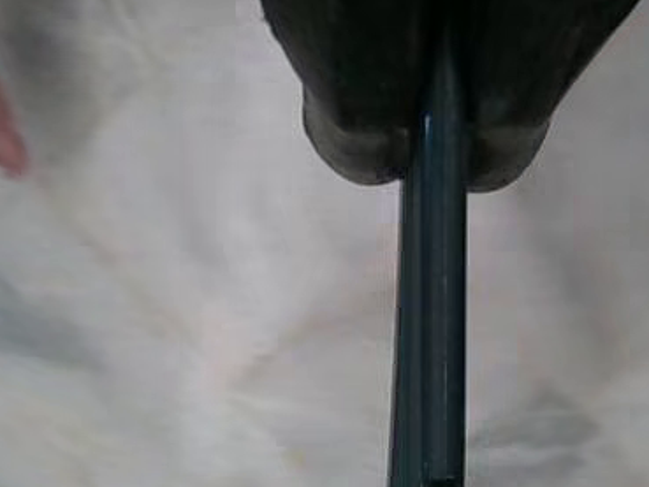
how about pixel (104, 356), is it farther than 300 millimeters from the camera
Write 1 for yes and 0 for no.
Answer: 1
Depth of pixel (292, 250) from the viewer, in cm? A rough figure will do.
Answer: 66 centimeters
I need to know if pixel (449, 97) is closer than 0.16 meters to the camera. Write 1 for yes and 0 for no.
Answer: 1
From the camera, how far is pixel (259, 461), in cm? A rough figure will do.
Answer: 70 centimeters
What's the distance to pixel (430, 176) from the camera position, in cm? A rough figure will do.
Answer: 7 centimeters
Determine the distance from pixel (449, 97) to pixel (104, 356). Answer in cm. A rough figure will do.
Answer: 70 centimeters
